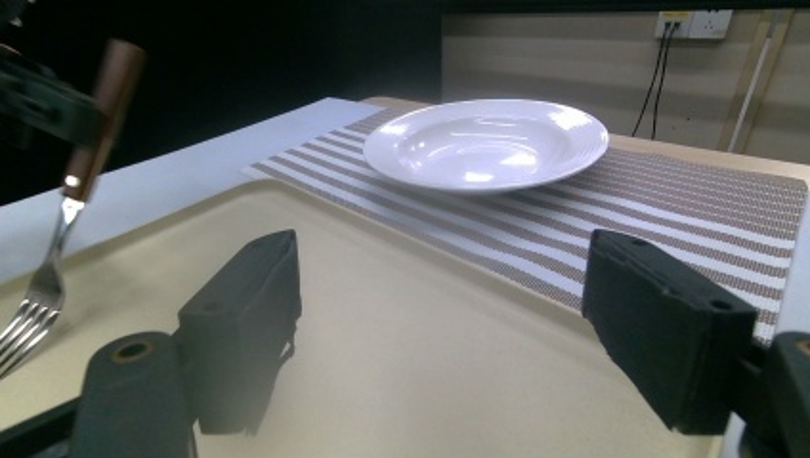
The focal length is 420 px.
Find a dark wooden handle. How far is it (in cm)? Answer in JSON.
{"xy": [125, 58], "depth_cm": 24.0}
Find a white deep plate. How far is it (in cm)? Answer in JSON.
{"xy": [470, 147], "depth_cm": 42.0}
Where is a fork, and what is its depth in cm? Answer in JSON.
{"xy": [25, 329], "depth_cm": 24.7}
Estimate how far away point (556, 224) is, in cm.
30.0
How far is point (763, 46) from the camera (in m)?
1.106
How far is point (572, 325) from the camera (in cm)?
21.1
